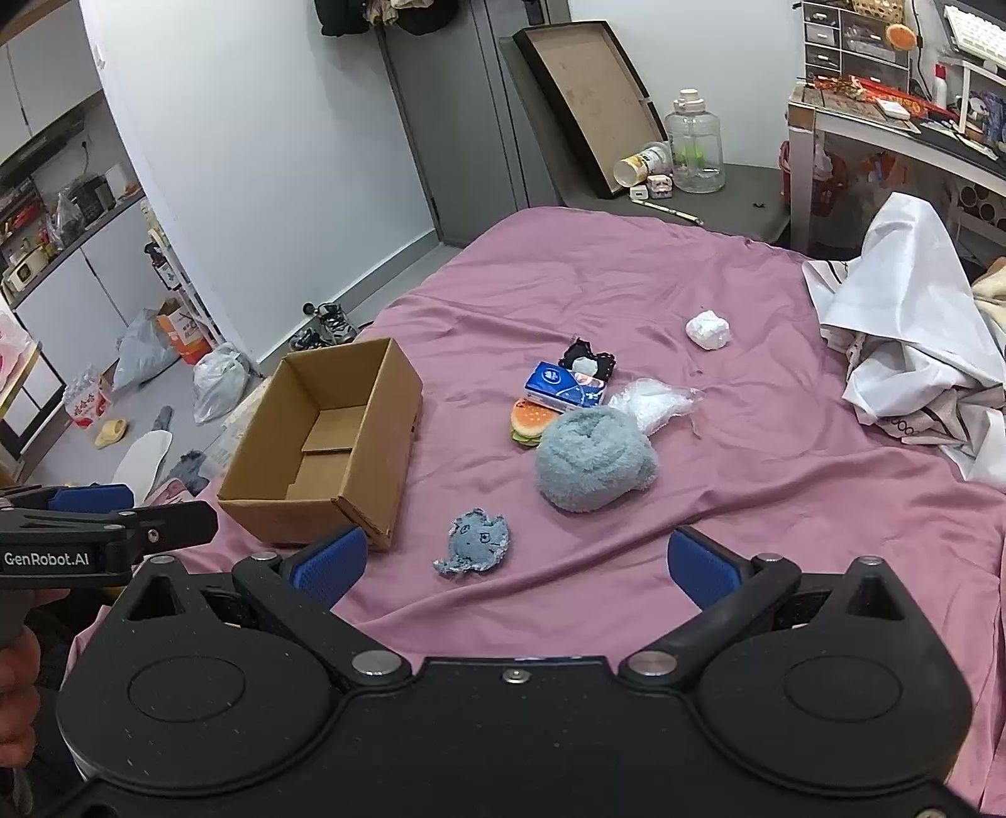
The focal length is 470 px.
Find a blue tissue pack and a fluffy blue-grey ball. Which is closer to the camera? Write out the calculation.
Blue tissue pack: at (564, 390), depth ≈ 43.7 cm
Fluffy blue-grey ball: at (595, 455), depth ≈ 34.5 cm
Depths: 34.5 < 43.7
Closer to the camera: fluffy blue-grey ball
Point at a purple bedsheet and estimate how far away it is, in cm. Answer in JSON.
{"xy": [777, 467], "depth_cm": 34.7}
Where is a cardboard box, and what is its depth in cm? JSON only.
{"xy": [326, 444], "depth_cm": 51.4}
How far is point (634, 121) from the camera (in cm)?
94.4
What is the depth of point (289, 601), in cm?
6.9
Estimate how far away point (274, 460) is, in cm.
46.6
